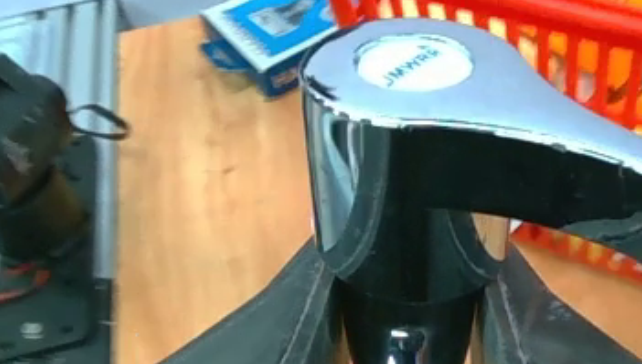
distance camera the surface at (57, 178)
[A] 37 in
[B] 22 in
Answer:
[B] 22 in
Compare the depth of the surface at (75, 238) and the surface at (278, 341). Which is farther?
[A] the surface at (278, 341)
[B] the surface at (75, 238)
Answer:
[B] the surface at (75, 238)
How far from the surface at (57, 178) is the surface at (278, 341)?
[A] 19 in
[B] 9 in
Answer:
[A] 19 in
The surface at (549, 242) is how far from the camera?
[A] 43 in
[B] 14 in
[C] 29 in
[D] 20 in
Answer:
[D] 20 in
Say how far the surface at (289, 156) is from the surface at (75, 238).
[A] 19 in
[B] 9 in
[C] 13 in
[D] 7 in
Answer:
[D] 7 in
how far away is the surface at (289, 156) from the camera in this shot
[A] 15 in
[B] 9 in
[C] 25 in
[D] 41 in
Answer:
[C] 25 in
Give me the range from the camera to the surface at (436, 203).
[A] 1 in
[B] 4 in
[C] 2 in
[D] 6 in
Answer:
[B] 4 in
